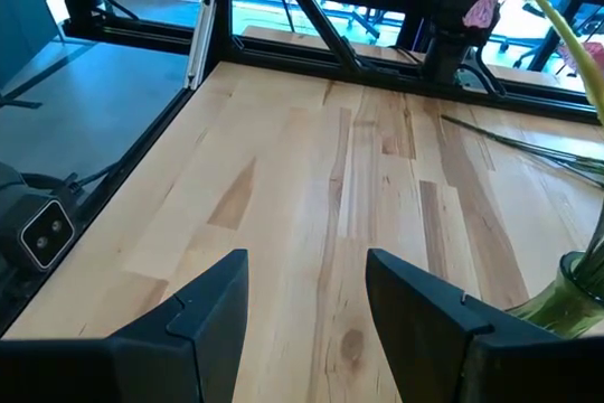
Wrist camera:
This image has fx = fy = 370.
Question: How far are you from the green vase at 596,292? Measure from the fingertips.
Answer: 16.2 cm

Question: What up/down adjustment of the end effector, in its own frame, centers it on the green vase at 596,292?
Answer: down 4.8 cm

